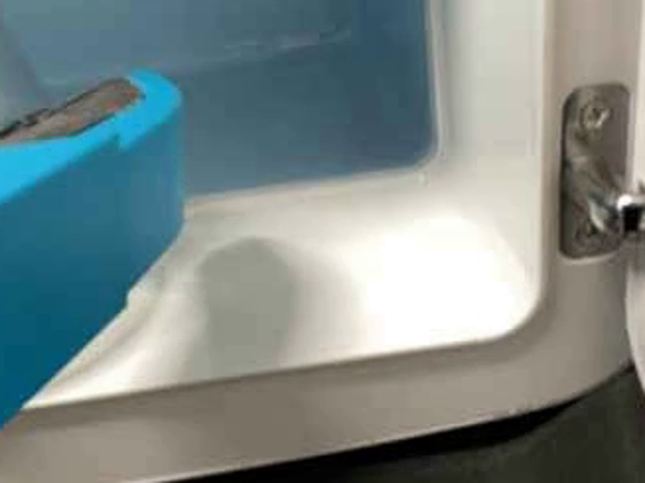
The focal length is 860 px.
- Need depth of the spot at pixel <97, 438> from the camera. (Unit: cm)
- 18.2 cm.
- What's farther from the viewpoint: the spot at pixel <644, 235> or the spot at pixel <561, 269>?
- The spot at pixel <561, 269>.
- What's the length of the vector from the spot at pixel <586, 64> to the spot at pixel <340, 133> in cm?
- 10.7 cm.
